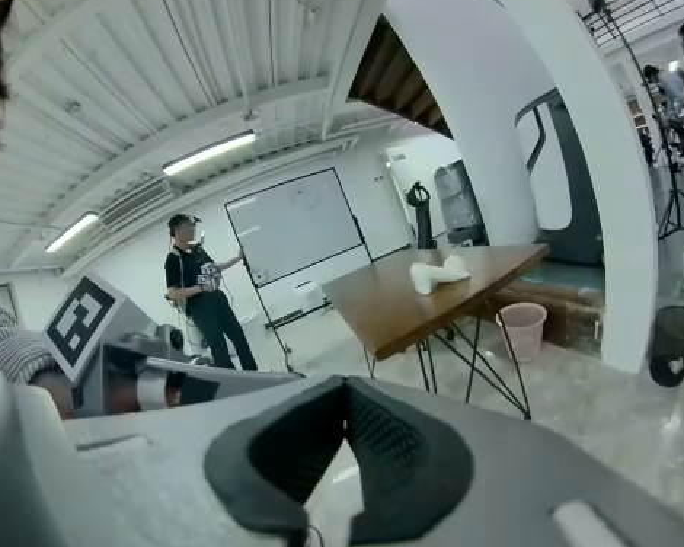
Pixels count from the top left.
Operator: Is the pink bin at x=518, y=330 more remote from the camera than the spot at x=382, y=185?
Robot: no
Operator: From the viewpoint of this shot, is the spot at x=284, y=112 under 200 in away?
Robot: yes
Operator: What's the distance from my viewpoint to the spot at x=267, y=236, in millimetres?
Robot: about 2073 mm
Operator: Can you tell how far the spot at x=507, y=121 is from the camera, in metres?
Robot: about 1.155 m
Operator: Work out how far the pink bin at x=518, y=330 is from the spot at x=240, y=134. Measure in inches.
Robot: about 122.2 in
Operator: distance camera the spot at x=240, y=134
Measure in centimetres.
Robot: about 218.4 cm
